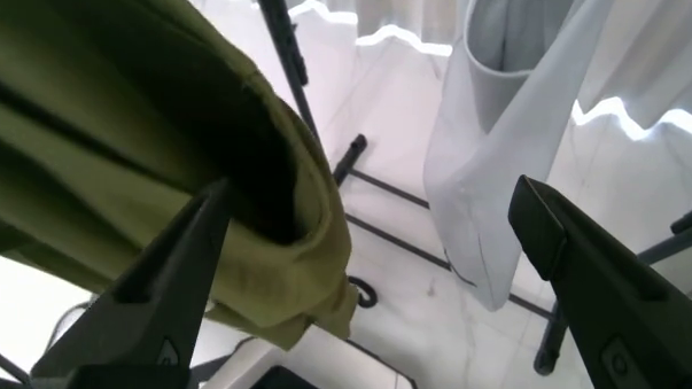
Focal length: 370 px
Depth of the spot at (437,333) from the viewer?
953 millimeters
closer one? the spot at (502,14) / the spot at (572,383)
the spot at (502,14)
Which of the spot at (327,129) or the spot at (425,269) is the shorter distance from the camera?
the spot at (425,269)
